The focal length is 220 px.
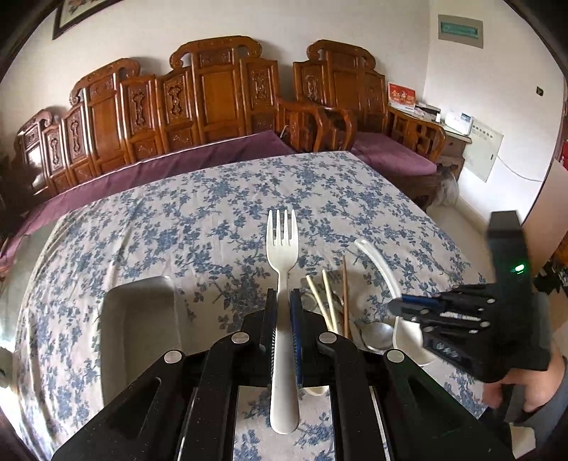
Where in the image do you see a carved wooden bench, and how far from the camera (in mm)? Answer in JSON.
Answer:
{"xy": [212, 99], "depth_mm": 973}

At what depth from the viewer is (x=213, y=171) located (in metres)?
0.58

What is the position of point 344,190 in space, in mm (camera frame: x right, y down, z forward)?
(151, -124, 514)

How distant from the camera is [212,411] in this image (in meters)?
0.04

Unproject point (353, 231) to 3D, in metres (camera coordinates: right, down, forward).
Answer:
(0.136, -0.019, 0.410)

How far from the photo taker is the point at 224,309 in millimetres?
290

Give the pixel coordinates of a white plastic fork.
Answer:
(282, 255)

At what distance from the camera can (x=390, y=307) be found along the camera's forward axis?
206 millimetres

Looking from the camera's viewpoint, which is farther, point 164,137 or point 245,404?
point 164,137

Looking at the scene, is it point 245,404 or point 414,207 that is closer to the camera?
point 245,404

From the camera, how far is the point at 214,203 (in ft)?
1.54

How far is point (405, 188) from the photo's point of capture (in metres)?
0.97

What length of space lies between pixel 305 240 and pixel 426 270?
23.7 centimetres

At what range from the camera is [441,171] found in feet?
4.06

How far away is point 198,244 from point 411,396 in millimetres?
389

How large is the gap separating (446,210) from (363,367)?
1.83 metres

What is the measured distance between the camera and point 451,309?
0.544ft

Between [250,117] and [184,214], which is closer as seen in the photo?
[184,214]

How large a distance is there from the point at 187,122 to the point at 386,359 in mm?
1293
